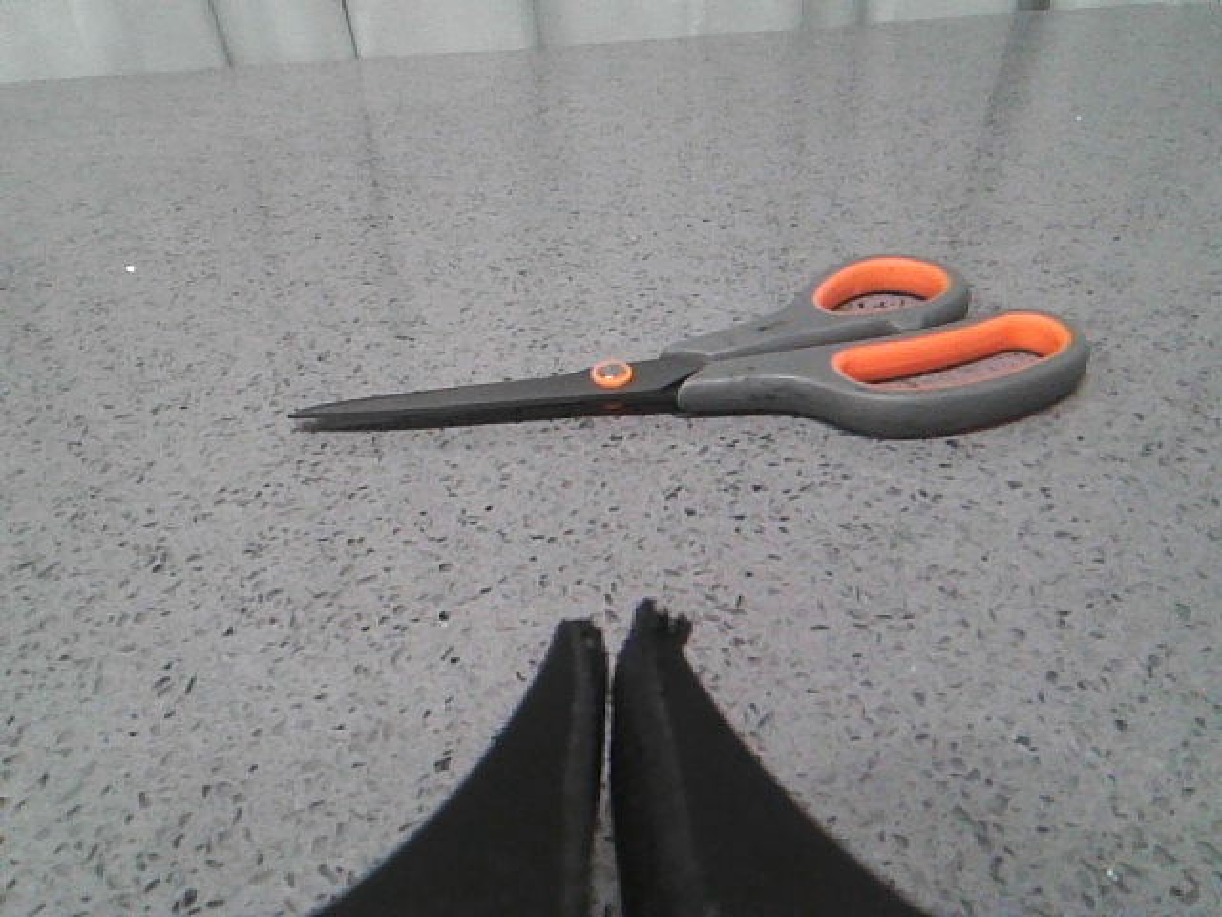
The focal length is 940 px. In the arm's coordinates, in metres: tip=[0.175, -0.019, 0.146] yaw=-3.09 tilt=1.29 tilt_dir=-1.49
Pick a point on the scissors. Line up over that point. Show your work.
Scissors: pixel (764, 365)
Where the gripper would land: (622, 870)
Error right in the picture ~ 0.037 m
Error up in the picture ~ 0.126 m
Picture right, in the arm's axes = (cos(yaw), sin(yaw)) = (cos(-3.09), sin(-3.09)) = (-0.999, -0.052)
Picture up, in the arm's axes = (-sin(yaw), cos(yaw)) = (0.052, -0.999)
Move = error right * picture right + error up * picture up = 0.037 * (-0.999, -0.052) + 0.126 * (0.052, -0.999) = (-0.030, -0.128) m
New position = tip + move = (0.175, -0.019) + (-0.030, -0.128) = (0.145, -0.147) m
Length of the move = sqrt((-0.030)**2 + (-0.128)**2) = 0.131 m
Lined up to begin with (within 0.02 m)? 0.131 >= 0.02, so no
